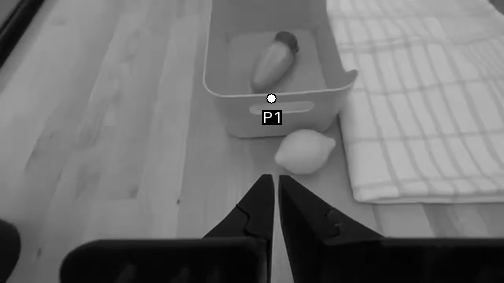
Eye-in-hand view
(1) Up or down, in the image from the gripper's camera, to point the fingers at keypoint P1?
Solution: Up, as the camera sees it.
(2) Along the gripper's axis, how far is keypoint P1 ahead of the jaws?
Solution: That'd be 118 mm.
